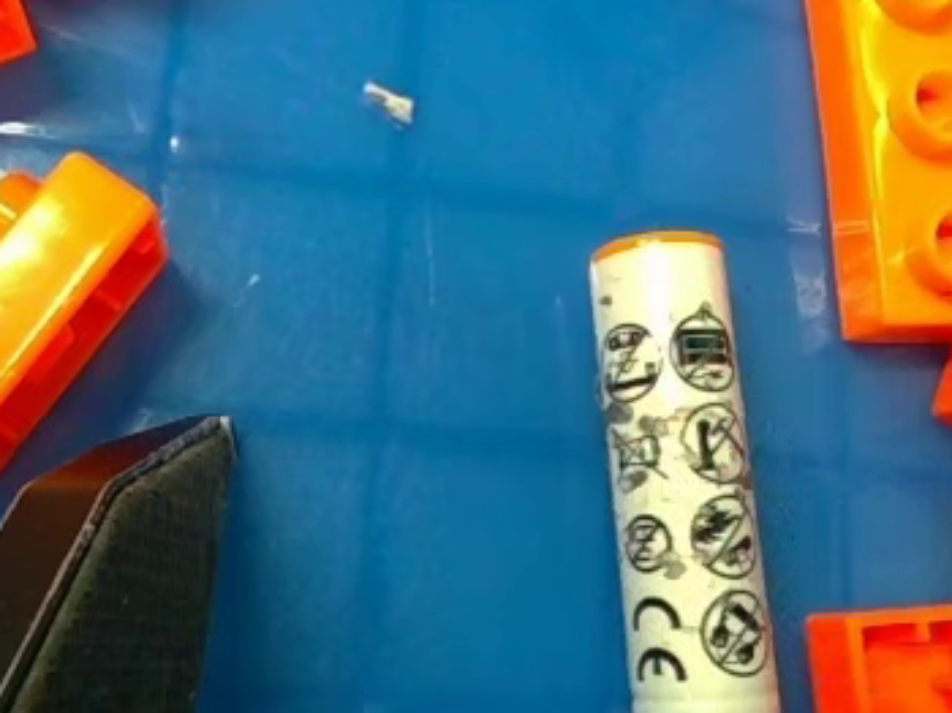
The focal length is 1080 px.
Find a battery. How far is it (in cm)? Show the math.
Pixel: (700, 638)
Edge pixels: (612, 490), (750, 477)
Span in the image = sqrt((750 - 612)^2 + (490 - 477)^2) = 139 px
Actual span ≈ 1.3 cm
Depth = focal length * actual span / span in the image = 1080 * 1.3 / 139 = 10.1 cm
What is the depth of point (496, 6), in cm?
12.3
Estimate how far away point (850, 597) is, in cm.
11.3
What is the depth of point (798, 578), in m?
0.113
